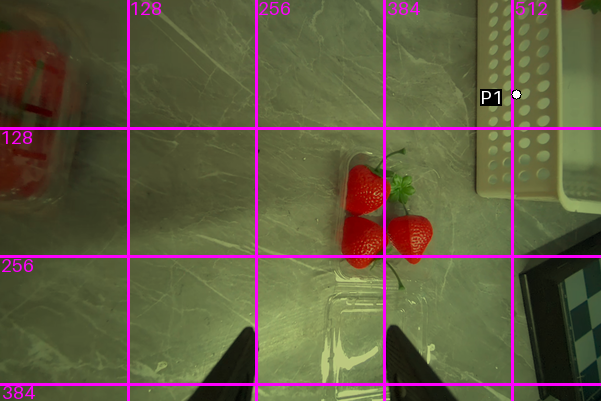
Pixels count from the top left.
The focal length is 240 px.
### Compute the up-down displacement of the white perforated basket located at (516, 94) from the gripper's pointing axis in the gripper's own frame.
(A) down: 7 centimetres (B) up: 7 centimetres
(B)

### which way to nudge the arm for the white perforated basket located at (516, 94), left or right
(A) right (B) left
(A)

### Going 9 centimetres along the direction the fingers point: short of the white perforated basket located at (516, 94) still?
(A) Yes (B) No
(A)

